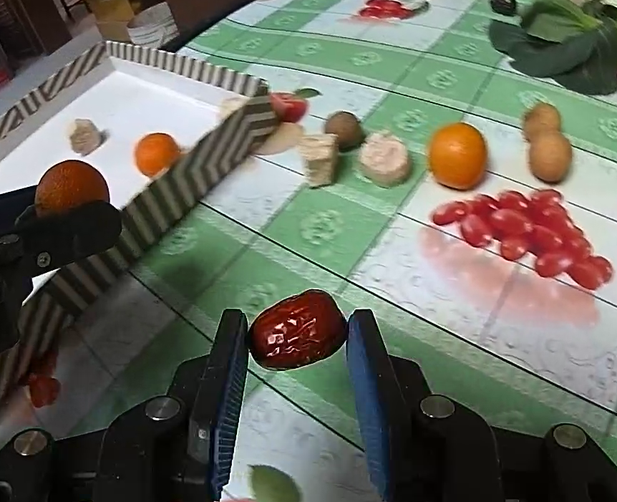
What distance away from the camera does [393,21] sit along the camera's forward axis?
1.172ft

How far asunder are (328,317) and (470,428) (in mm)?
54

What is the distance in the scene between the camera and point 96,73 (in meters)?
0.37

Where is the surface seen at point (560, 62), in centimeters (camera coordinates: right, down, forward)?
(18.2, -12.9, 25.7)

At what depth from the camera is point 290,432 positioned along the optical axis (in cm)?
16.5

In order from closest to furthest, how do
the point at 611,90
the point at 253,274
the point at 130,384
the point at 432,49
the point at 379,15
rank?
the point at 130,384 → the point at 253,274 → the point at 611,90 → the point at 432,49 → the point at 379,15

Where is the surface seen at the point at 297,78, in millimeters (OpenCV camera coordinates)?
(-8, -133, 324)

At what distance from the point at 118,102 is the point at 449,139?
282mm

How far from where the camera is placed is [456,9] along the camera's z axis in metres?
0.36

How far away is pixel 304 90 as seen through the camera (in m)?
0.31

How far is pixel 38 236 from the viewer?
0.412 ft

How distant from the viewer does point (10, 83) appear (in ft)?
9.07

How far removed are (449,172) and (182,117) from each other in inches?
7.94

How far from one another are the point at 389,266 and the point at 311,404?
7.3cm

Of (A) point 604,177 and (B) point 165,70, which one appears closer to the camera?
(A) point 604,177

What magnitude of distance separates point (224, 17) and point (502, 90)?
31.5cm

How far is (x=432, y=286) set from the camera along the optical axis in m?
0.19

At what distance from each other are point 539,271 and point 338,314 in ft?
0.38

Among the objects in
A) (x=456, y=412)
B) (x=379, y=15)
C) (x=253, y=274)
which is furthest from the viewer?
(x=379, y=15)

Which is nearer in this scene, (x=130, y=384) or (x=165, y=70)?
(x=130, y=384)

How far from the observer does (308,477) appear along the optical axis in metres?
0.15

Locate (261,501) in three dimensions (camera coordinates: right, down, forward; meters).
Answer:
(-0.017, 0.096, 0.149)

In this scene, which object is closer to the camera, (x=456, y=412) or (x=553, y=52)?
(x=456, y=412)
